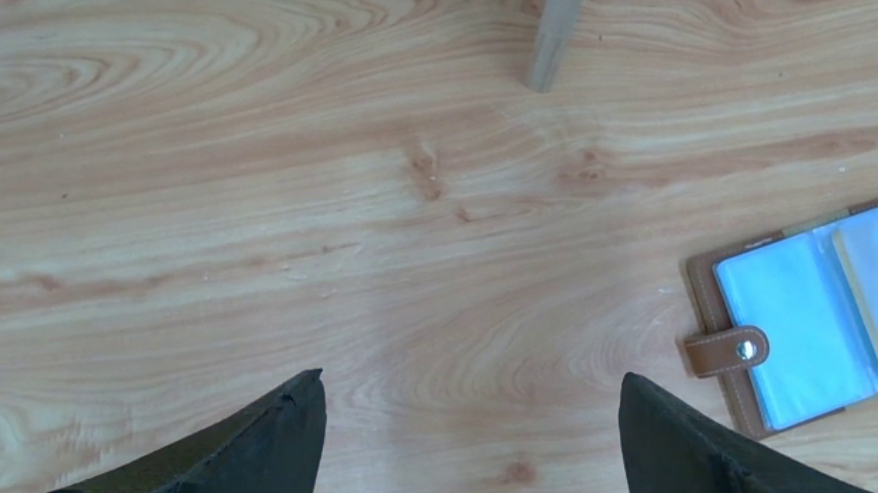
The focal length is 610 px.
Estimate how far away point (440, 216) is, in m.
0.332
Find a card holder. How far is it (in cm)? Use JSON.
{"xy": [846, 303], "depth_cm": 32.6}
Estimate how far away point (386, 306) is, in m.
0.327
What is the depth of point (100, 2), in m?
0.335
